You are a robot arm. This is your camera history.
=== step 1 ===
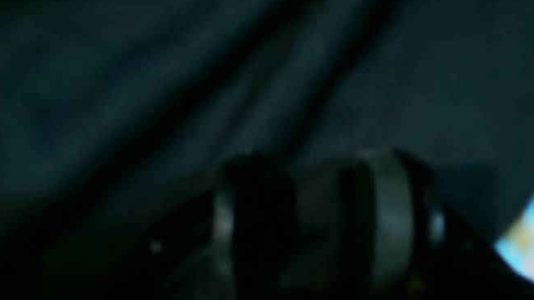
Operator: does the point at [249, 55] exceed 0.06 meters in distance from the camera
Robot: Yes.
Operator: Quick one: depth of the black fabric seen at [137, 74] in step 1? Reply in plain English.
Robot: It's about 0.125 meters away.
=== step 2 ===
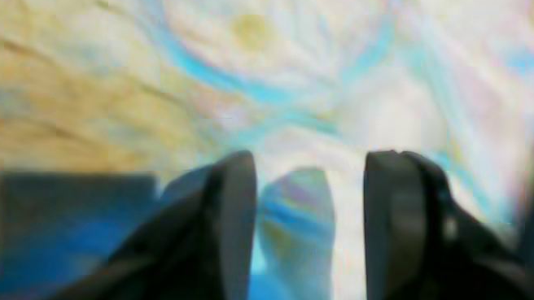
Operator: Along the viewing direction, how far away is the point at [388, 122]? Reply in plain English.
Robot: Estimated at 0.162 meters.
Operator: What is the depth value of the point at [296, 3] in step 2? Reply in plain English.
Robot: I'd say 0.163 meters.
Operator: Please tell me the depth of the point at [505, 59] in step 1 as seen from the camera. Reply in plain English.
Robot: The camera is 0.101 meters from the point at [505, 59] in step 1.
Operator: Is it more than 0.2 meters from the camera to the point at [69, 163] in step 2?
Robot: No.
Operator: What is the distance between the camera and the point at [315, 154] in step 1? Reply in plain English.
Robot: Approximately 0.109 meters.
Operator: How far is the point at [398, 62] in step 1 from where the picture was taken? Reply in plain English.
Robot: It's about 0.107 meters away.
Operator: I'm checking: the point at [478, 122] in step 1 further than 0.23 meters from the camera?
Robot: No.
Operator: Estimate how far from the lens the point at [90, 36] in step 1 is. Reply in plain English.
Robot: The depth is 0.132 meters.
